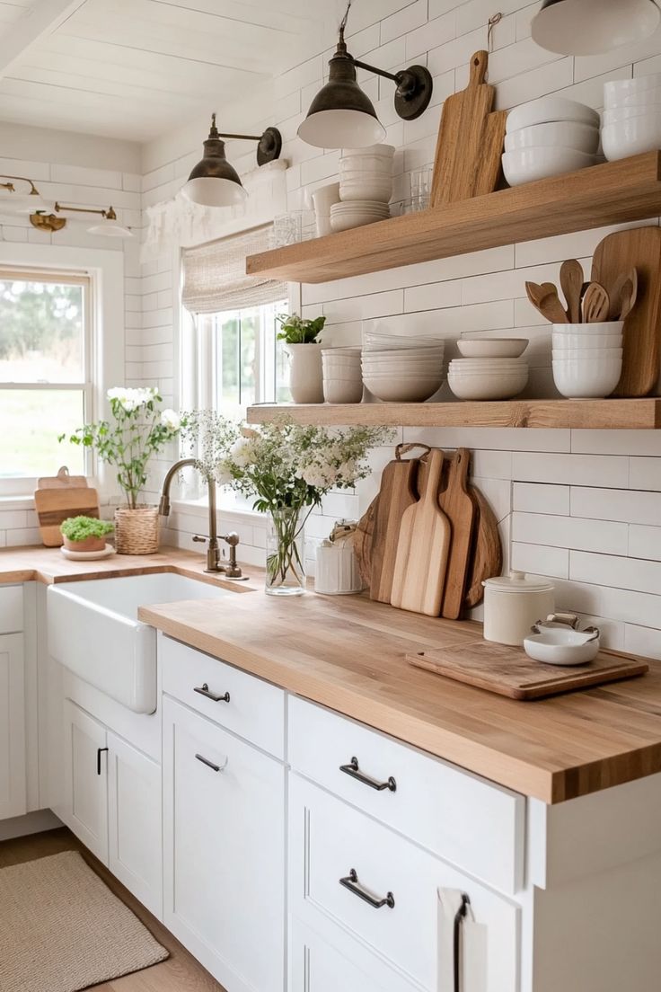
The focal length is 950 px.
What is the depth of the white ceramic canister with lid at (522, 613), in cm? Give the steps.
Opposite edges: (517, 572), (517, 646)
True size across the view ~ 16.2 cm
Size in the image = 646 - 572 = 74 px
Distance = focal length * true size / size in the image = 950 * 16.2 / 74 = 208.0 cm
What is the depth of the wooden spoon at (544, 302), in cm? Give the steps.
Opposite edges: (525, 283), (568, 323)
True size across the view ~ 12.4 cm
Size in the image = sqrt((568 - 525)**2 + (323 - 283)**2) = 59 px
Distance = focal length * true size / size in the image = 950 * 12.4 / 59 = 199.7 cm
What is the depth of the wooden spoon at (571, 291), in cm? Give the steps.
Opposite edges: (569, 259), (576, 323)
True size across the view ~ 13.5 cm
Size in the image = sqrt((576 - 569)**2 + (323 - 259)**2) = 64 px
Distance = focal length * true size / size in the image = 950 * 13.5 / 64 = 200.4 cm
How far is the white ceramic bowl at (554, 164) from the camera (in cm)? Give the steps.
Opposite edges: (504, 178), (593, 155)
True size across the view ~ 18.8 cm
Size in the image = sqrt((593 - 504)**2 + (178 - 155)**2) = 92 px
Distance = focal length * true size / size in the image = 950 * 18.8 / 92 = 194.1 cm
